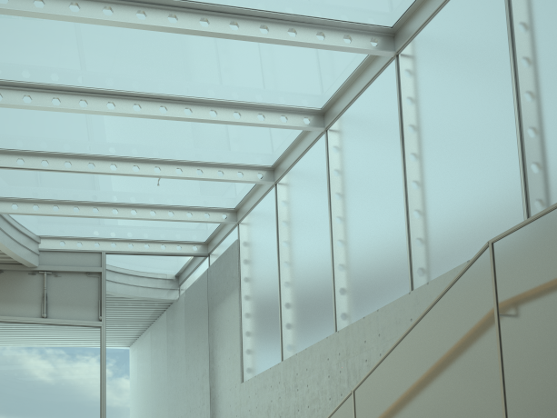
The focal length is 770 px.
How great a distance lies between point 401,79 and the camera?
8.43 m

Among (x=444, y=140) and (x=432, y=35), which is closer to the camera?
(x=444, y=140)

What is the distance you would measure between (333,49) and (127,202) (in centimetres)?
507

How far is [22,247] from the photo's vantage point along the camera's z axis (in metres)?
12.7

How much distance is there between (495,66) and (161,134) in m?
4.63

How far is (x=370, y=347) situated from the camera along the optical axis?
8165 millimetres

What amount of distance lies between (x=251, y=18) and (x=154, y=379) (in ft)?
23.7

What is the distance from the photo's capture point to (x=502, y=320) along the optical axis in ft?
12.3

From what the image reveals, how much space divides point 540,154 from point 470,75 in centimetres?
132

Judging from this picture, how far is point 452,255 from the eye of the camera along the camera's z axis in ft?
23.2

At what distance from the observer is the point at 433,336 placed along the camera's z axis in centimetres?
430

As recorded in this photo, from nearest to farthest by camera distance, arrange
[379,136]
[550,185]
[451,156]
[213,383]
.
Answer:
[550,185] → [451,156] → [379,136] → [213,383]

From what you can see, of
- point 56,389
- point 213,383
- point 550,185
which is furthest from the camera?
point 213,383

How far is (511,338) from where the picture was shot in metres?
3.68

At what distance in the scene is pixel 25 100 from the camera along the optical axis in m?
9.07

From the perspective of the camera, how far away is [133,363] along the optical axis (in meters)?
13.2

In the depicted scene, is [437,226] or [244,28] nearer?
[437,226]

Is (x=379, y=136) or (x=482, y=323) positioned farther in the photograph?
(x=379, y=136)

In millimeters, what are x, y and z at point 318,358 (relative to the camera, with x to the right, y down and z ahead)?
(497, 1807, 9353)

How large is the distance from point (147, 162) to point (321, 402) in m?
4.12

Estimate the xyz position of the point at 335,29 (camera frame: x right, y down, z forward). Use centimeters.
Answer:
(56, -172, 840)

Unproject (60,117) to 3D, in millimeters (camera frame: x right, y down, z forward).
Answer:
(-2581, -1040, 9524)

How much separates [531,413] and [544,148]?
313cm
